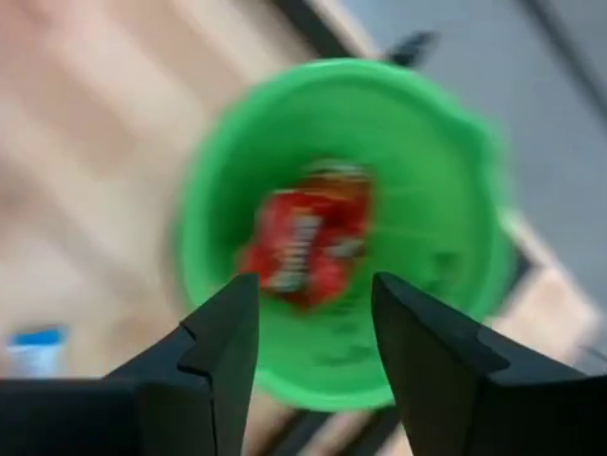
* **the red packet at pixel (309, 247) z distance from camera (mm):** 266
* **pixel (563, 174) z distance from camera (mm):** 1441
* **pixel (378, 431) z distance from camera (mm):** 342
